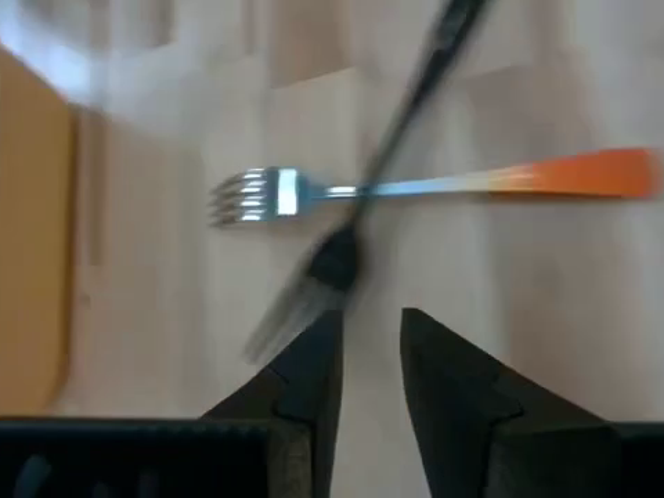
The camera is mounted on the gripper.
> How far back from the lens is pixel (86, 267), in cm? Tell me briefly.
Its depth is about 22.7 cm.
> I need the depth offset of pixel (208, 83) relative to pixel (531, 356), please. Use cm. Tell me briefly.
Estimated 7.1 cm.
> Measure how far pixel (208, 83) and pixel (589, 40) are from each other. Use cm. Tell me briefly.
Looks like 16.7 cm.
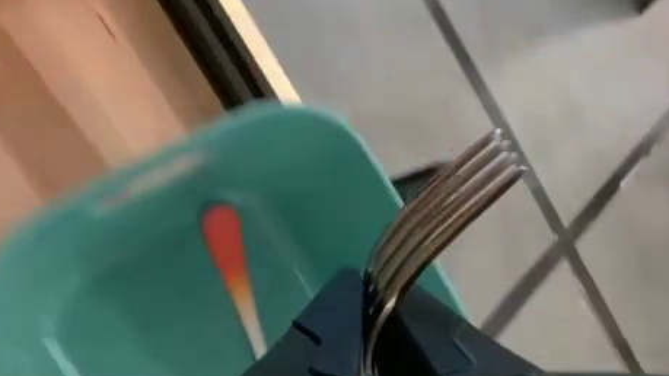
> How far back from the lens is pixel (580, 31), in cm? Tell me briefly.
Its depth is about 220.3 cm.
> I need the depth offset of pixel (634, 312) relative to pixel (101, 312), please. Use cm. Tell me briefly.
Estimated 174.8 cm.
> Measure how far pixel (123, 56) and pixel (532, 255) are from each other. Use cm. Tell me briefly.
Looks like 171.5 cm.
